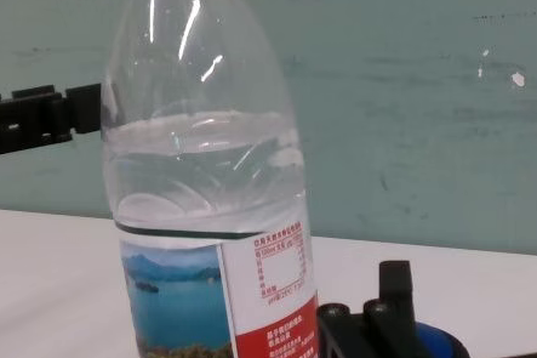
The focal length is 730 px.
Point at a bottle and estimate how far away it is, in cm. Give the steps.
Pixel: (204, 166)
Endpoints: (106, 184), (302, 161)
Apparent size = sqrt((302 - 106)^2 + (184 - 161)^2) = 197 px
Real size ≈ 6.2 cm
Distance from the camera = focal length * real size / apparent size = 730 * 6.2 / 197 = 23.0 cm
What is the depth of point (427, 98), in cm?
51.6
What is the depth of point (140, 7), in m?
0.225
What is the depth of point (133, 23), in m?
0.224
